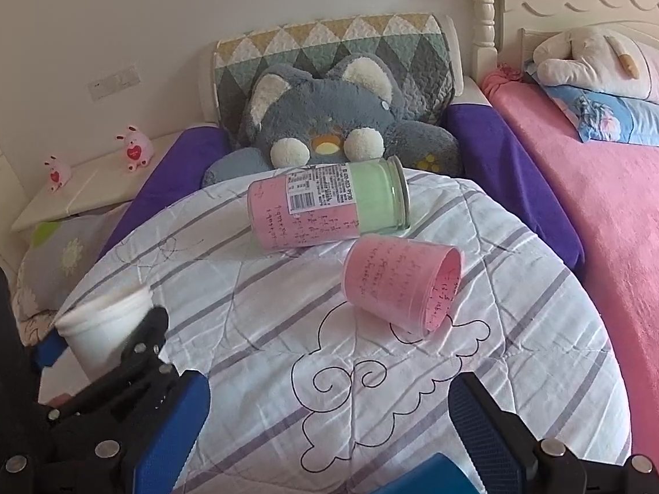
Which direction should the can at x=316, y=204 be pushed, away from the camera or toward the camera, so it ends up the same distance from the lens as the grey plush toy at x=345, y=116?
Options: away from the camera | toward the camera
away from the camera
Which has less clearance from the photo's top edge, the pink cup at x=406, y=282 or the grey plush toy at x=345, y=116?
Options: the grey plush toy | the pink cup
the grey plush toy
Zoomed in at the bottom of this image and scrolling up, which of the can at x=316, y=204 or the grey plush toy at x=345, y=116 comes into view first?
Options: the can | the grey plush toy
the can
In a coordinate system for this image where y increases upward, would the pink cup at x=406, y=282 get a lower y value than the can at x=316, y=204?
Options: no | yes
yes
